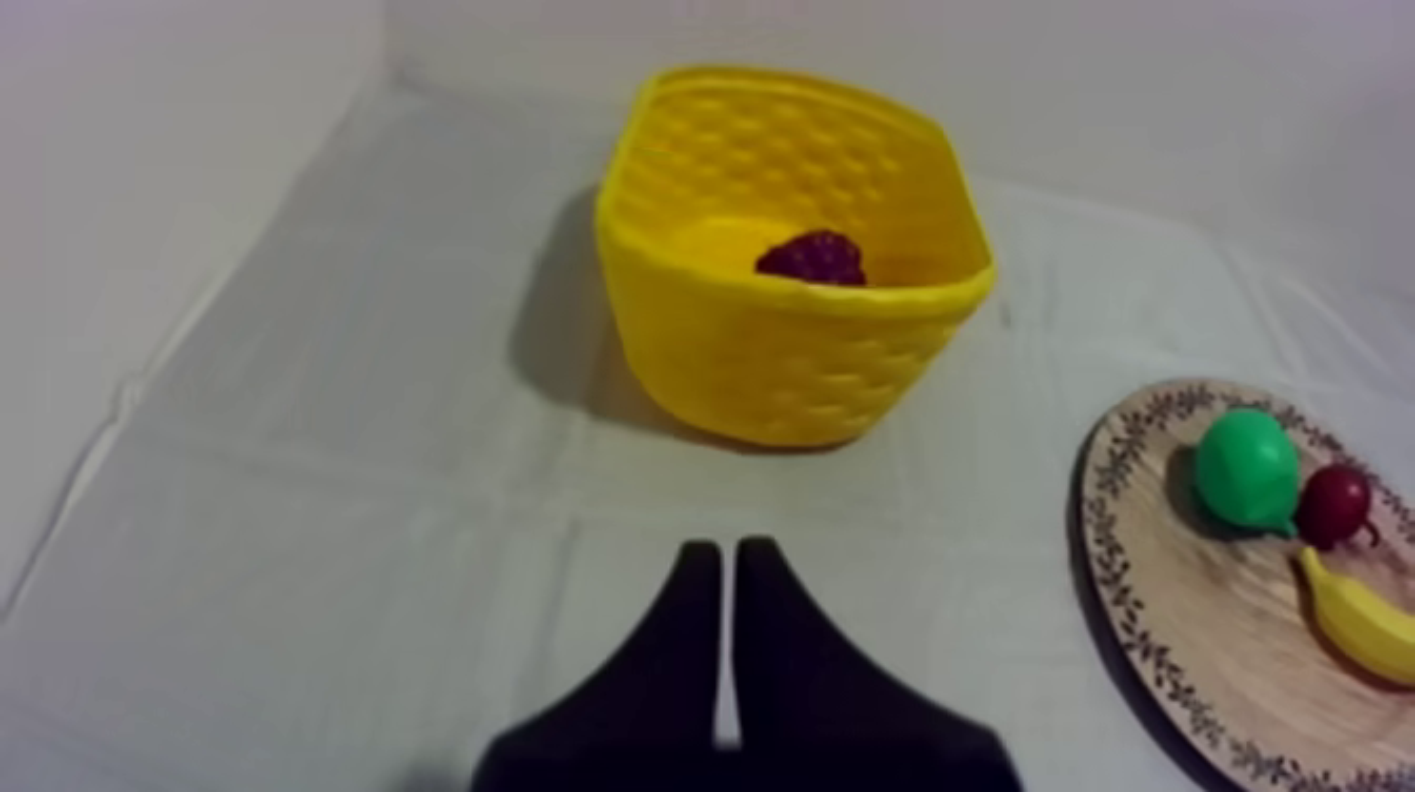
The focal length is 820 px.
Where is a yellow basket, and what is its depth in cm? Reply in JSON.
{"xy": [790, 359], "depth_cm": 36.5}
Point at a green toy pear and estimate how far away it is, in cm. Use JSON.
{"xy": [1247, 464], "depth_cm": 38.5}
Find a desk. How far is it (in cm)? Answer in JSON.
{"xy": [316, 485], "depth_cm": 37.0}
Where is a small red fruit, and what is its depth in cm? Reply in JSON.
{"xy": [1336, 506], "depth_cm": 39.3}
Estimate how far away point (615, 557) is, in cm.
36.7
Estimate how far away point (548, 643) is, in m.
0.332
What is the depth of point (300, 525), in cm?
35.3
